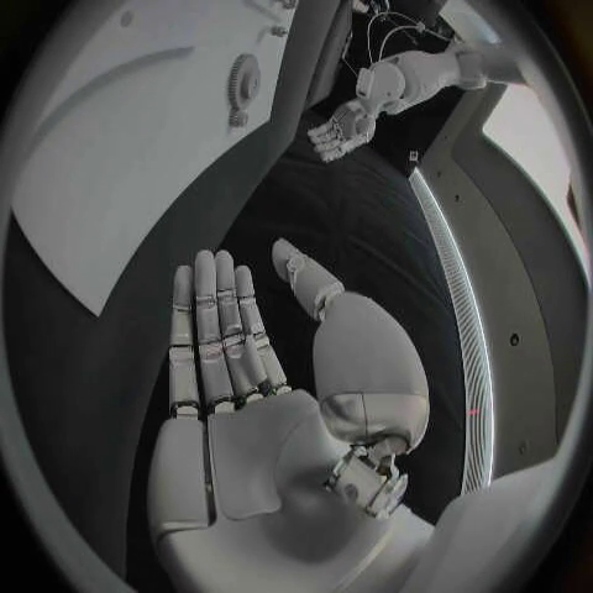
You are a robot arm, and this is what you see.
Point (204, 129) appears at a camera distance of 0.130 meters.
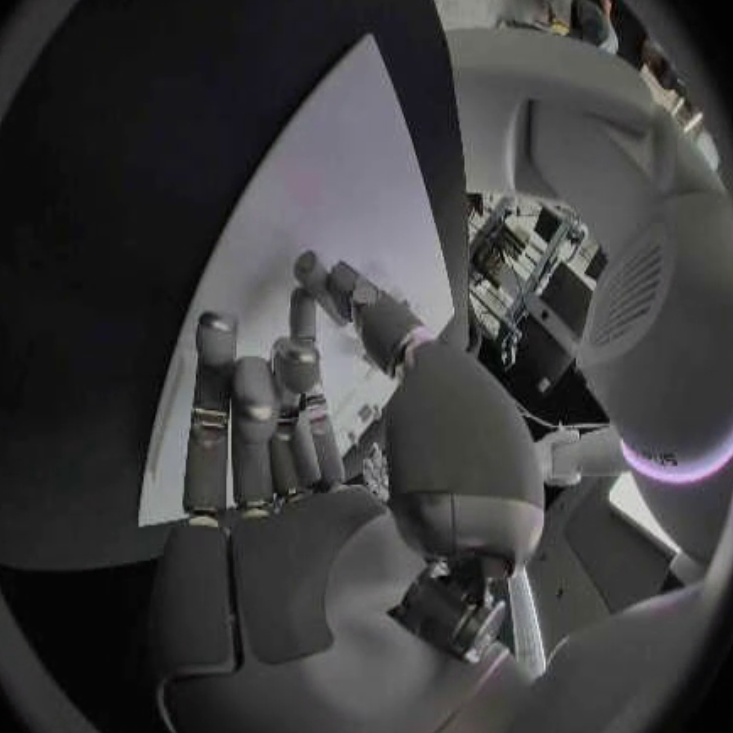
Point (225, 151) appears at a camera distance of 0.072 meters.
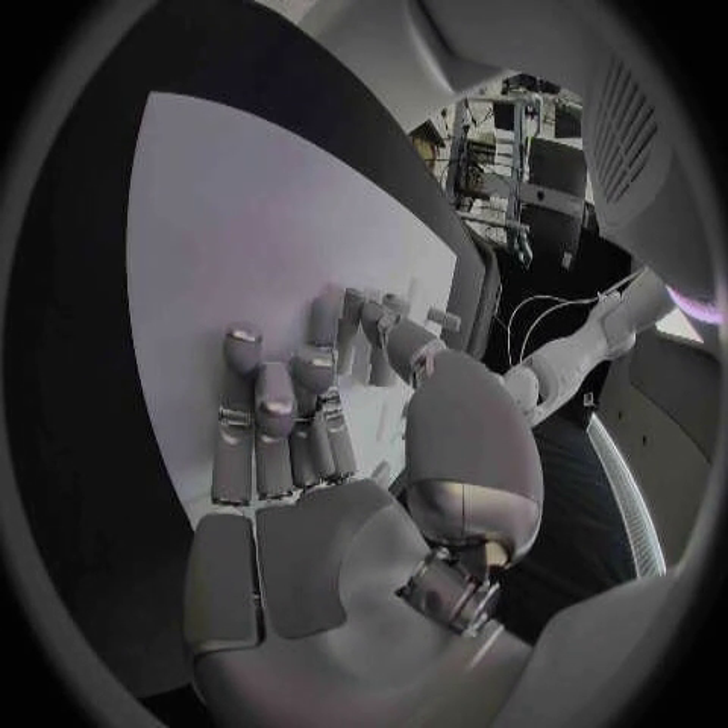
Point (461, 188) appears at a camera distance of 0.897 meters.
